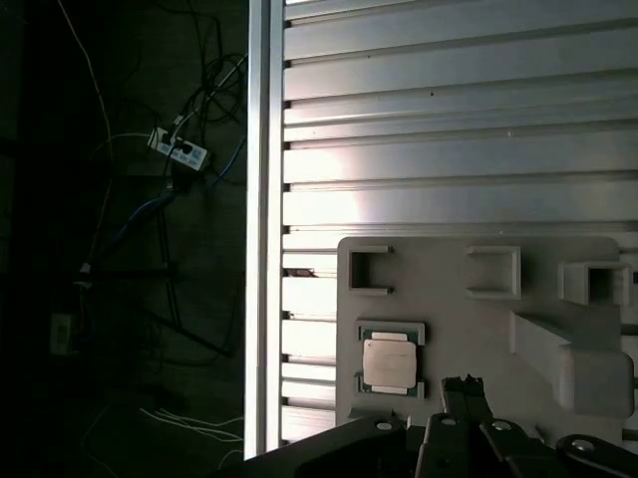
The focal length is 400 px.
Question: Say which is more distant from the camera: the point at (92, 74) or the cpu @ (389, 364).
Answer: The point at (92, 74) is the farther one.

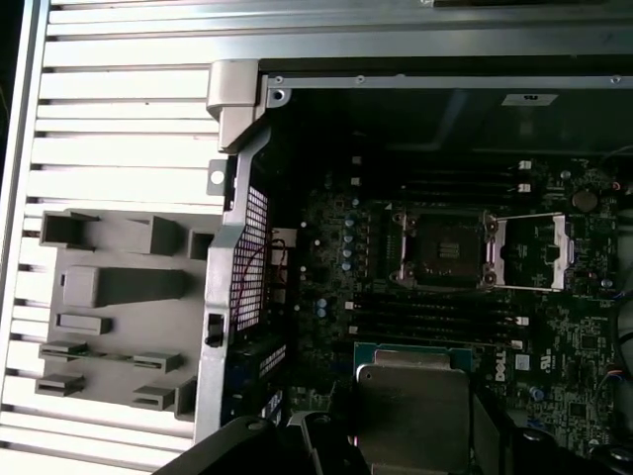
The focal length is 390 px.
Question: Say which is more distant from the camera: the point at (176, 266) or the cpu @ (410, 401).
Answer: The point at (176, 266) is the farther one.

